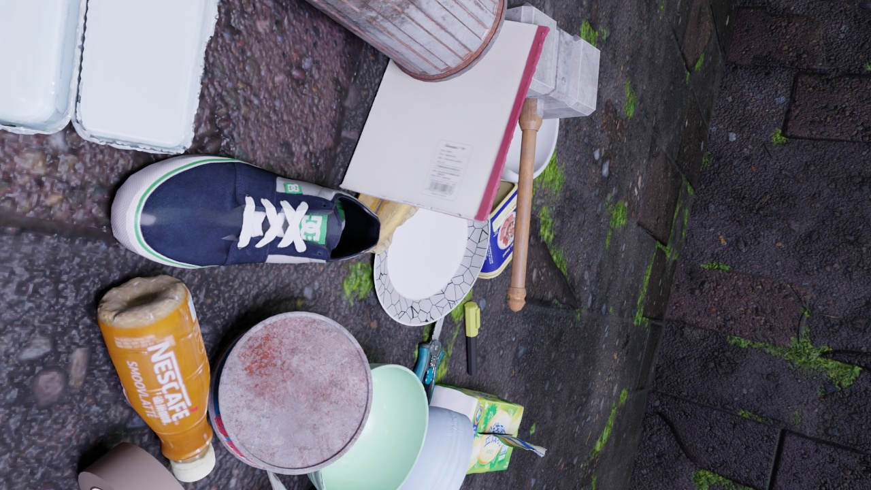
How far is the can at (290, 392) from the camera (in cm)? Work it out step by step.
Edges: (210, 392), (372, 392)
Actual size: about 13.7 cm
Size in the image = 372 - 210 = 162 px
Focal length: about 620 px
Distance from the camera = focal length * actual size / size in the image = 620 * 13.7 / 162 = 52.4 cm
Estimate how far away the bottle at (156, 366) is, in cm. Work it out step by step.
Edges: (133, 277), (201, 478)
Actual size: about 15.4 cm
Size in the image = sqrt((201 - 133)^2 + (478 - 277)^2) = 212 px
Distance from the camera = focal length * actual size / size in the image = 620 * 15.4 / 212 = 45.0 cm
